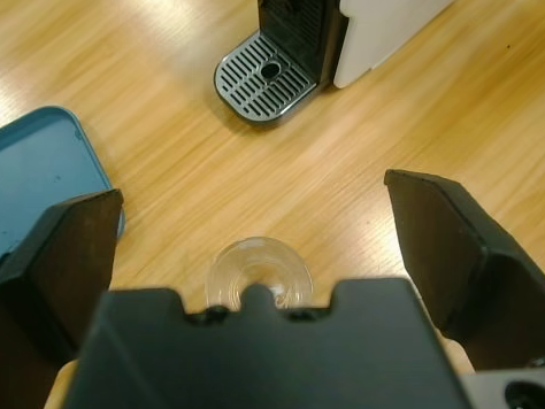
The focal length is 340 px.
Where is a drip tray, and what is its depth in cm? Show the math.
Pixel: (259, 79)
Edge pixels: (234, 110), (287, 56)
Apparent size = √((287 - 234)² + (110 - 56)²) = 76 px
Real size ≈ 7.4 cm
Depth = focal length × real size / apparent size = 340 × 7.4 / 76 = 33.1 cm
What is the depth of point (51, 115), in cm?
35.0
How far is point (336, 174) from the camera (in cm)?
32.2
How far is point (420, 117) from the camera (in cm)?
33.1
